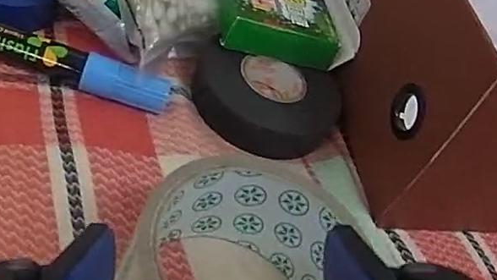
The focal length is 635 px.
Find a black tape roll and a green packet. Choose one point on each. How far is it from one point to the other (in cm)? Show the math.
Black tape roll: at (267, 97), depth ≈ 29.8 cm
Green packet: at (278, 13), depth ≈ 31.9 cm
Offset across the image ≈ 4.3 cm
Depth offset = 31.9 - 29.8 = 2.1 cm
Total distance = sqrt(offset across the image^2 + depth offset^2) = sqrt(4.3^2 + 2.1^2) = 4.8 cm
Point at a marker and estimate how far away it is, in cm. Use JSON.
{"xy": [33, 53], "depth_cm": 27.0}
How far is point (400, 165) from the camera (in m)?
0.27
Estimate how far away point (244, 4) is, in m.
0.31
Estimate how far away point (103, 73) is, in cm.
27.5
